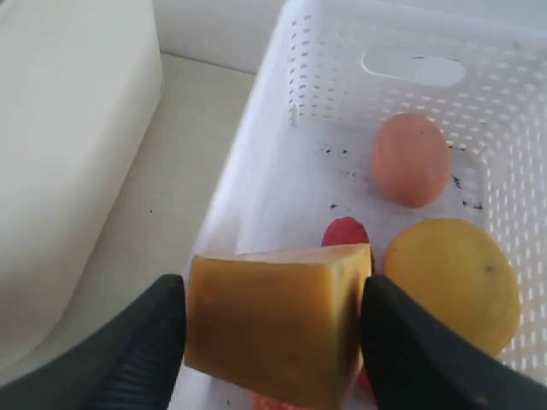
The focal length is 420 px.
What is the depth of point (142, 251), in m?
0.231
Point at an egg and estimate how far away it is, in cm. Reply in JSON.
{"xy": [411, 153], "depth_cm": 22.6}
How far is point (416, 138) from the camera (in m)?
0.229
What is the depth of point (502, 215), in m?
0.228
